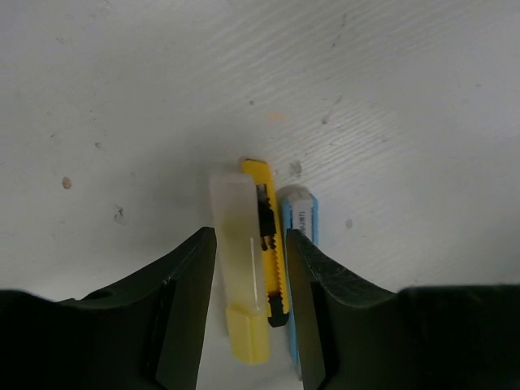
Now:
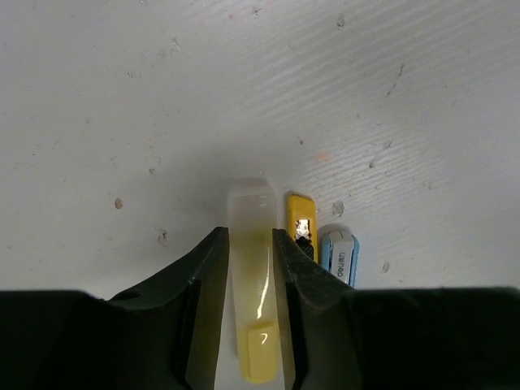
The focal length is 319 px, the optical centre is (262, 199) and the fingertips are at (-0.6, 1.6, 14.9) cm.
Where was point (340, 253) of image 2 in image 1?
[300, 213]
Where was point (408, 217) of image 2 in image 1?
[365, 171]
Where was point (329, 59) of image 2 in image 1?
[270, 13]
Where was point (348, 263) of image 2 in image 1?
[310, 222]
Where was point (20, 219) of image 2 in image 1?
out of view
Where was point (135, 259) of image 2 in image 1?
[94, 242]
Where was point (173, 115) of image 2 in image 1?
[114, 83]
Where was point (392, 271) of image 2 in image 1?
[356, 228]
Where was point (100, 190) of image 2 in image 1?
[44, 170]
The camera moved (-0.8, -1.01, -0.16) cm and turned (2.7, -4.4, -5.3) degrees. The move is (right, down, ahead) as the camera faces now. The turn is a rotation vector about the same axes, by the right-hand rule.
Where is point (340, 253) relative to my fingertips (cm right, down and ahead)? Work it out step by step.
In image 1: (300, 213)
Lens distortion: small
Without the rotation = (300, 213) rotated by (-2.7, 4.4, 5.3) degrees = (323, 233)
Disparity in y = 233 - 253 = -20 px
Pixels from centre = 233 - 199 = 34 px
Depth = (focal length * move down - pixels from centre * move ahead) / disparity = (319 * (-1.01) - 34 * (-0.16)) / (-20) = (-322.19 - (-5.44)) / (-20) = -316.75 / (-20) = 15.8 cm
Right of the camera = (x - centre x) * depth / focal length = (340 - 262) * 15.8 / 319 = 3.9 cm
Down from the camera = (y - centre y) * depth / focal length = (253 - 199) * 15.8 / 319 = 2.7 cm
From the fingertips = (right, down, depth) - fingertips = (3.9, 2.7, 15.8) - (-0.6, 1.6, 14.9) = (4.5, 1.1, 0.9) cm
Between the fingers? maybe
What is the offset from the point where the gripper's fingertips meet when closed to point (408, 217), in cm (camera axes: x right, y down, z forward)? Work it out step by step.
In image 1: (365, 171)
Lens distortion: small
Without the rotation = (365, 171) rotated by (-2.7, 4.4, 5.3) degrees = (394, 197)
Disparity in y = 197 - 217 = -20 px
Pixels from centre = 197 - 199 = -2 px
Depth = (focal length * move down - pixels from centre * move ahead) / disparity = (319 * (-1.01) - (-2) * (-0.16)) / (-20) = (-322.19 - 0.32) / (-20) = -322.51 / (-20) = 16.1 cm
Right of the camera = (x - centre x) * depth / focal length = (408 - 262) * 16.1 / 319 = 7.4 cm
Down from the camera = (y - centre y) * depth / focal length = (217 - 199) * 16.1 / 319 = 0.9 cm
From the fingertips = (right, down, depth) - fingertips = (7.4, 0.9, 16.1) - (-0.6, 1.6, 14.9) = (8.0, -0.7, 1.2) cm
Between the fingers? no
